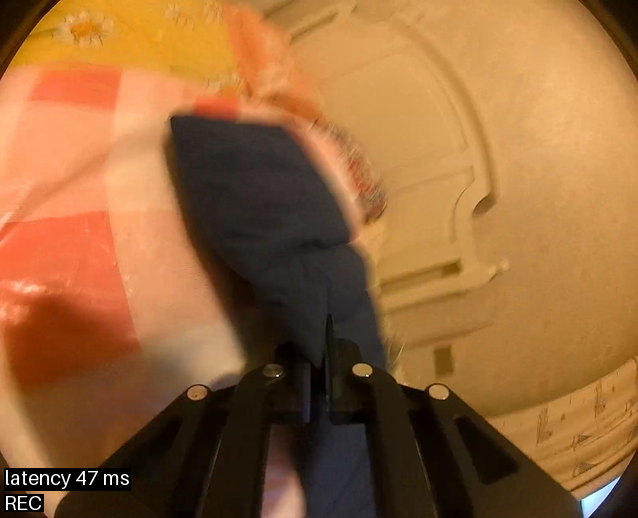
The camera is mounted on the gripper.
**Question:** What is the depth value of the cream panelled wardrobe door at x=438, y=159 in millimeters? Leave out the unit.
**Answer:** 812

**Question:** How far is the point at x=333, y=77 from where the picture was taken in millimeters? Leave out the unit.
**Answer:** 905

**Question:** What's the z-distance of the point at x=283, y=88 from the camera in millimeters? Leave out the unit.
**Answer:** 636

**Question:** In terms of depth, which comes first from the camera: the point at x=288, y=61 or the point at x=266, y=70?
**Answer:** point at x=266, y=70

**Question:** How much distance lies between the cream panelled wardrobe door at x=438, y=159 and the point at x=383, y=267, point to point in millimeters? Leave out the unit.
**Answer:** 492

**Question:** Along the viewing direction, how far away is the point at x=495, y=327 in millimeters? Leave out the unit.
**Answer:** 850

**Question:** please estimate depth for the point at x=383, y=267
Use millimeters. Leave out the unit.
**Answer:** 984

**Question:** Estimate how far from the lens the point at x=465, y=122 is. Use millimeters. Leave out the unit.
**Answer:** 720

